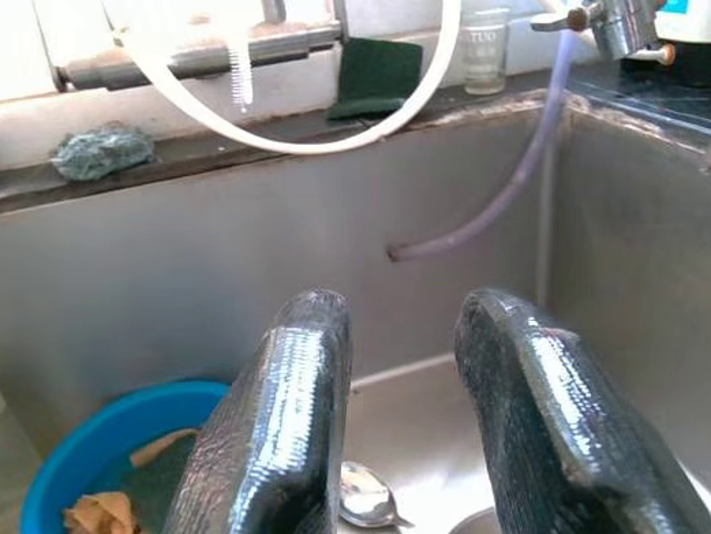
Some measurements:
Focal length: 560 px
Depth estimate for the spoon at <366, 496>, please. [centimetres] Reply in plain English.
Looking through the camera, the spoon at <366, 496> is about 38 cm away.

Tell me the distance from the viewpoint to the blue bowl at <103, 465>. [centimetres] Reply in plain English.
By my estimate, the blue bowl at <103, 465> is 41 cm from the camera.

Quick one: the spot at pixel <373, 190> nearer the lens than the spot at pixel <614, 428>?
no

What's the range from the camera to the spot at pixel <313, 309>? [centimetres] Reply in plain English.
By my estimate, the spot at pixel <313, 309> is 8 cm from the camera.

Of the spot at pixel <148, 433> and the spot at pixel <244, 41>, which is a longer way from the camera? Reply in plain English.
Measured from the camera, the farther of the spot at pixel <148, 433> and the spot at pixel <244, 41> is the spot at pixel <148, 433>.

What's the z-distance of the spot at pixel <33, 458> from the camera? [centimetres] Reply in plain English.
The spot at pixel <33, 458> lies at roughly 39 cm from the camera.

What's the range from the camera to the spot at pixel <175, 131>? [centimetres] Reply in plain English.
Along the camera's viewing axis, the spot at pixel <175, 131> is 40 cm out.

